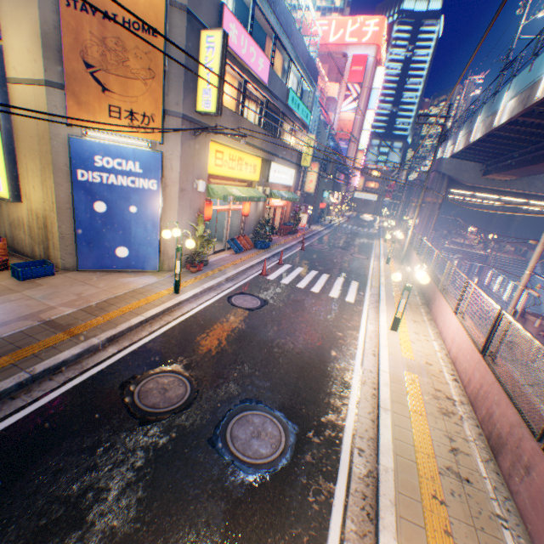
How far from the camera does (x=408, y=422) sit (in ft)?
17.7

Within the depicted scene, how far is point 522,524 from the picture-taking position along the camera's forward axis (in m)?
3.86

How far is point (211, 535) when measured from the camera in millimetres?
3410

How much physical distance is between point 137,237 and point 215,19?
831 cm

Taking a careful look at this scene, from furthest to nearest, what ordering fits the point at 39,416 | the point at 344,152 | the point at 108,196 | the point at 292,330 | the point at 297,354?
the point at 344,152
the point at 108,196
the point at 292,330
the point at 297,354
the point at 39,416

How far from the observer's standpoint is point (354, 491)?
13.7 feet

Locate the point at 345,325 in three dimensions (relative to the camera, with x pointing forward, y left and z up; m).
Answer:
(9.41, -2.54, -1.87)

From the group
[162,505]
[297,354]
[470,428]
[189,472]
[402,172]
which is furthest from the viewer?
[402,172]

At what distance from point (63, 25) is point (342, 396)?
12091mm

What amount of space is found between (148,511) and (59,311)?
5.79 m

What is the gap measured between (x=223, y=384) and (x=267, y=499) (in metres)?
2.37

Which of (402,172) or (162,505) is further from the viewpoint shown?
(402,172)

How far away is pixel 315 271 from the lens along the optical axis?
49.6ft

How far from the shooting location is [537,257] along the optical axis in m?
8.94

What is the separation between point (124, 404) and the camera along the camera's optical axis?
503 cm

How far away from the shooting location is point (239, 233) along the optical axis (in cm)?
1714

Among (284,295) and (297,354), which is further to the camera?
(284,295)

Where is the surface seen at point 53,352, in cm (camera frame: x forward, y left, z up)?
(571, 460, -169)

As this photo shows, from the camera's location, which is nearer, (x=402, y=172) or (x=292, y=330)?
(x=292, y=330)

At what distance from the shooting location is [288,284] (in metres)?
12.5

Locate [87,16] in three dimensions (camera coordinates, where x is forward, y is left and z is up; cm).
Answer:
(757, 514, 711)

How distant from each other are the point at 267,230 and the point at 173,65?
34.2 ft

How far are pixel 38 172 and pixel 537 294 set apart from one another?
16.6 meters
